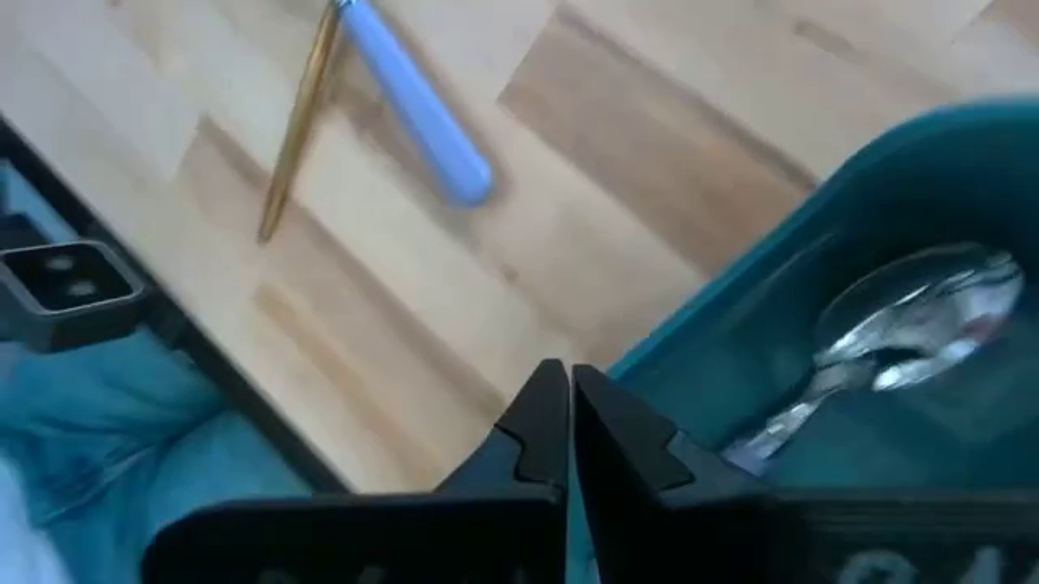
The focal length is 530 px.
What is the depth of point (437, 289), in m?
0.209
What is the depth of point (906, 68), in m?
0.143
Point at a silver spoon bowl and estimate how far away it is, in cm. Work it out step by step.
Position in the image: (909, 325)
Opposite edges: (836, 297), (887, 389)
Apparent span = sqrt((887 - 836)**2 + (389 - 297)**2) = 105 px
Real span ~ 3.1 cm
Depth = focal length * real span / apparent span = 530 * 3.1 / 105 = 15.6 cm
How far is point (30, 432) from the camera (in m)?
0.481
